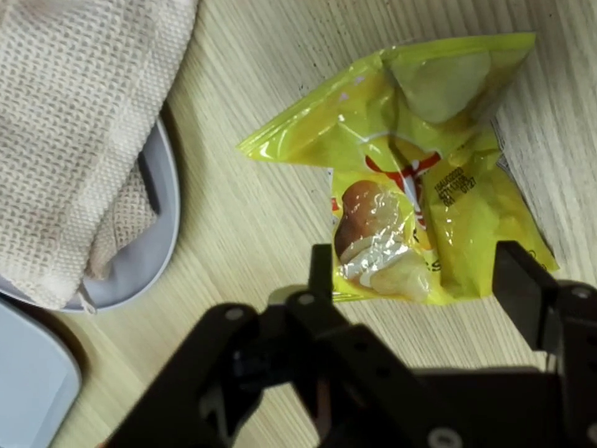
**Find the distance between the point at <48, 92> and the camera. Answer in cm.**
The point at <48, 92> sits about 24.5 centimeters away.

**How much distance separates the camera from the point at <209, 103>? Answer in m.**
Around 0.260 meters.

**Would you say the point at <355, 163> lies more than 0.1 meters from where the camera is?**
yep

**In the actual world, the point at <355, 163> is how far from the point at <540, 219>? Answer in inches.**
My estimate is 4.1 inches.

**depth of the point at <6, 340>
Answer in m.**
The point at <6, 340> sits about 0.443 meters away.

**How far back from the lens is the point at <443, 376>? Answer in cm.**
I'd estimate 9.5 centimeters.

